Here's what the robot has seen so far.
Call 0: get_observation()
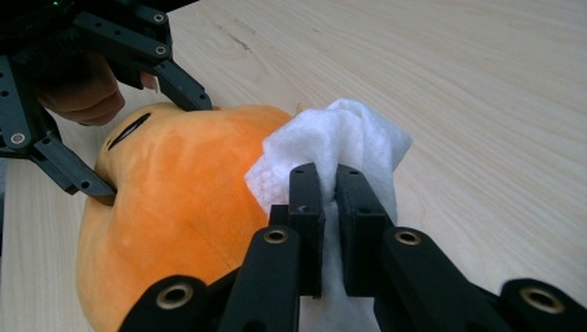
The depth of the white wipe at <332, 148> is 0.101 m.
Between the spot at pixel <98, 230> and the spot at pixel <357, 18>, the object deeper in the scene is the spot at pixel <357, 18>.
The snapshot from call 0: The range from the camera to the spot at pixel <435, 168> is 0.207 m.
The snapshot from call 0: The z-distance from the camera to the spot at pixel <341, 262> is 0.083 m.
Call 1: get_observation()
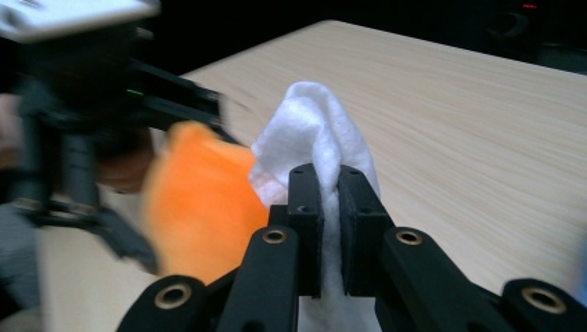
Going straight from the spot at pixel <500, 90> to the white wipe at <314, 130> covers 0.379 m.
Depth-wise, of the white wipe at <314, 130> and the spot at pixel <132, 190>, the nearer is the white wipe at <314, 130>.
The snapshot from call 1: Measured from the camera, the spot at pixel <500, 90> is 0.372 m away.
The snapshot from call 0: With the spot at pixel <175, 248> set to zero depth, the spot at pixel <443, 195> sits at 0.086 m.
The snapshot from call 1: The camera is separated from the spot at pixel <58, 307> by 0.227 m.
